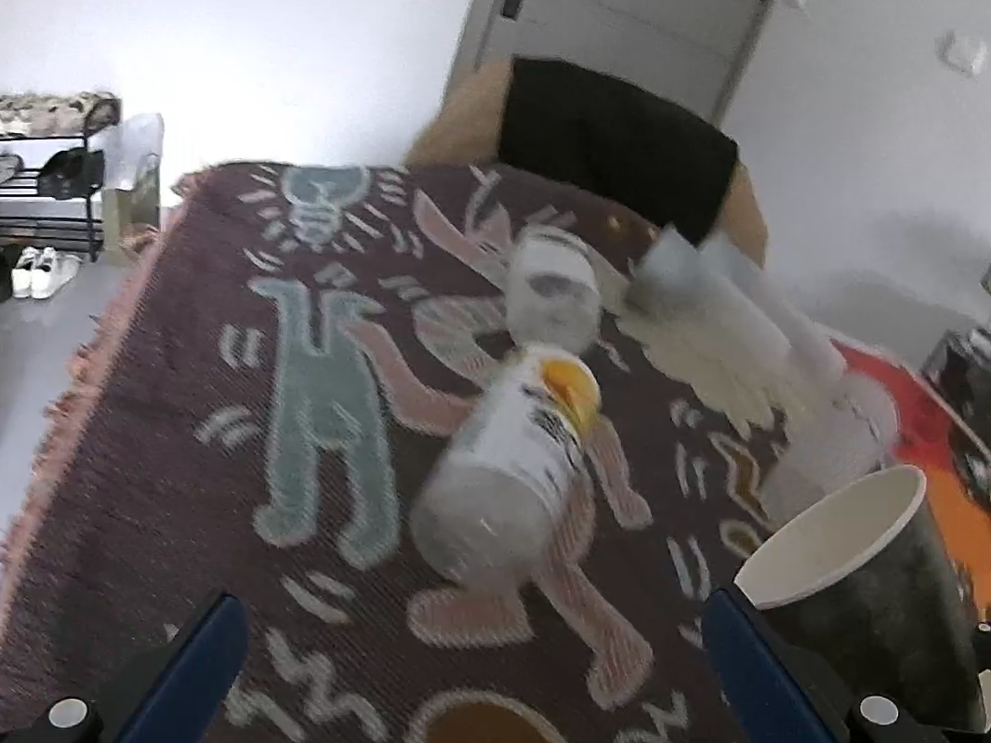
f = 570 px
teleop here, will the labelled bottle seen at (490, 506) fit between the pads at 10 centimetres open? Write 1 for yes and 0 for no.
1
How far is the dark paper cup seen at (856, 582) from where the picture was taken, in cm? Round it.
Maybe 15 centimetres.
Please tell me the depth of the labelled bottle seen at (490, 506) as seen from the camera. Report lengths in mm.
Around 237 millimetres.
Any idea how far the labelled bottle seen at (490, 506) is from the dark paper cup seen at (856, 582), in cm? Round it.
Around 15 centimetres.
